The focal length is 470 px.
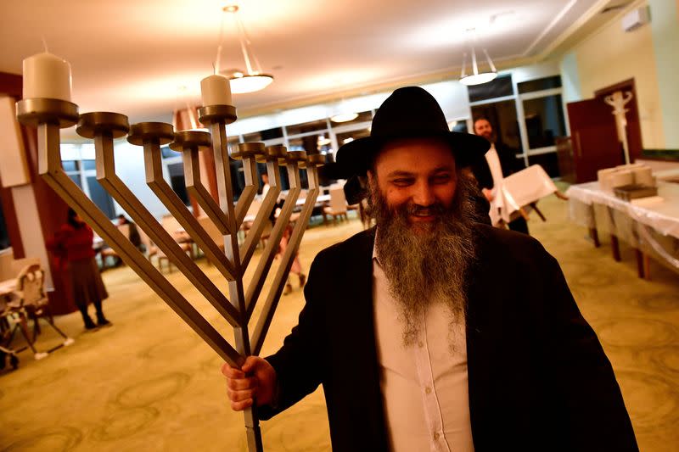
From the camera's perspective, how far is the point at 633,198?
153 inches

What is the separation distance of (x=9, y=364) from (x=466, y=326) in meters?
5.49

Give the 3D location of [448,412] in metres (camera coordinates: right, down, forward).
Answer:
(0.24, 0.42, 1.05)

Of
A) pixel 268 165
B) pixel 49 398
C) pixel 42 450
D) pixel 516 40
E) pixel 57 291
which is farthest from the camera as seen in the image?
pixel 516 40

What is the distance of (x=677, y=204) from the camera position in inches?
138

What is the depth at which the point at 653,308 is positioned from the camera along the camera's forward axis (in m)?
3.59

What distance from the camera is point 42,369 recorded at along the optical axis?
458 centimetres

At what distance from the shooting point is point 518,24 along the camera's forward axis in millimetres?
8461

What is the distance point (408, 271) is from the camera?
3.78ft

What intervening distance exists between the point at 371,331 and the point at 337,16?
6.01 m

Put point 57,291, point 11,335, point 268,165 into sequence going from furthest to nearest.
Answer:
point 57,291
point 11,335
point 268,165

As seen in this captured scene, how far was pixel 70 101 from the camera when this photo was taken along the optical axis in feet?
1.96

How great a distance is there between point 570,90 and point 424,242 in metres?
12.7

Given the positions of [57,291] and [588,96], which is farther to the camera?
[588,96]

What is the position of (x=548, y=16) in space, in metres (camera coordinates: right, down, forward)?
(3.64, -3.65, 8.23)

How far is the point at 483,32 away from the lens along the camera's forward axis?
8688mm

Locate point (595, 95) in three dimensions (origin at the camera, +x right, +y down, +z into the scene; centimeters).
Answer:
(557, -284, 1027)

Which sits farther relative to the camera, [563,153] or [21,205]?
[563,153]

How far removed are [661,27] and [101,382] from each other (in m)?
8.76

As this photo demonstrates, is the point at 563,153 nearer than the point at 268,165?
No

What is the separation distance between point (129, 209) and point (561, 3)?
28.1 feet

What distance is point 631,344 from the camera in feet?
10.1

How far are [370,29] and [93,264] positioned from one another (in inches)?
199
